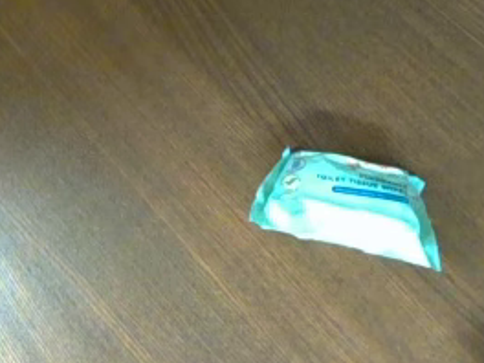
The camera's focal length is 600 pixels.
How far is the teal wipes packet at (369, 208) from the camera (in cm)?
38.9
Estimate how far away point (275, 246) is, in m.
0.43
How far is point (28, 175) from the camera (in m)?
0.47
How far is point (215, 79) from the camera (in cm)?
47.4
